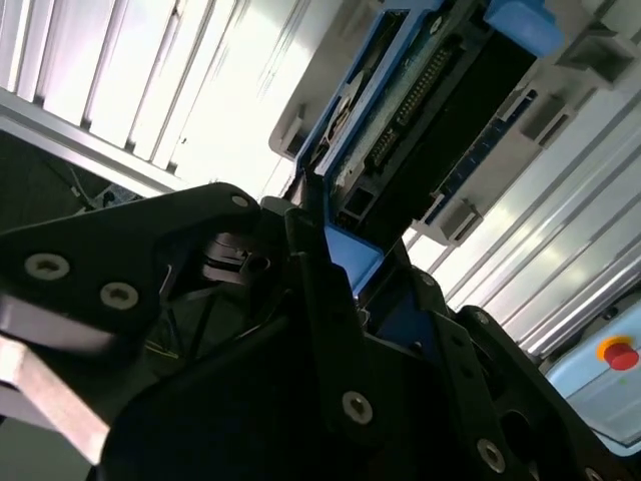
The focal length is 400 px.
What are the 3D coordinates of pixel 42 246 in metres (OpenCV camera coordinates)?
(-0.047, 0.001, 0.067)

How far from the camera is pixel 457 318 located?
0.119 m

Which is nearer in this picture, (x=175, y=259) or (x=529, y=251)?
(x=175, y=259)

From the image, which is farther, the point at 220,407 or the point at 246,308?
the point at 246,308

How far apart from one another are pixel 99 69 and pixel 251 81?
0.413 feet

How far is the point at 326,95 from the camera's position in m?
0.326

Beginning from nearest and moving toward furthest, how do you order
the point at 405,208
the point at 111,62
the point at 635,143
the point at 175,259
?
the point at 175,259 < the point at 405,208 < the point at 111,62 < the point at 635,143

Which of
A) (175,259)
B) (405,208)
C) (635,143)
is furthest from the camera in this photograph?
(635,143)

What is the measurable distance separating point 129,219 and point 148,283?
19 mm

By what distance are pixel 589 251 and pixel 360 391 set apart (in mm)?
443

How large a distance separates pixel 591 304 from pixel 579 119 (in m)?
0.223

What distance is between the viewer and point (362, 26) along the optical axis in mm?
299

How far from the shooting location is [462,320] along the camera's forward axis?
0.117m

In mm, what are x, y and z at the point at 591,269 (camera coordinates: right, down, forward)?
(294, 33, 424)

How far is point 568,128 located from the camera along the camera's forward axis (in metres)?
0.348

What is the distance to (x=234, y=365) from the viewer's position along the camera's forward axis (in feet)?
0.230

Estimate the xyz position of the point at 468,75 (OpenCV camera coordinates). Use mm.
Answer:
(39, -42, 103)

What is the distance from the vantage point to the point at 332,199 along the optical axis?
0.438ft

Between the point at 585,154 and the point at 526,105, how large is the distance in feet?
0.340

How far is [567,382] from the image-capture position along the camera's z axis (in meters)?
0.453

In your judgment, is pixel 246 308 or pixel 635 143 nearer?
pixel 246 308

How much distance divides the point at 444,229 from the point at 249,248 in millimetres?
309

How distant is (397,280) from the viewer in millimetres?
129
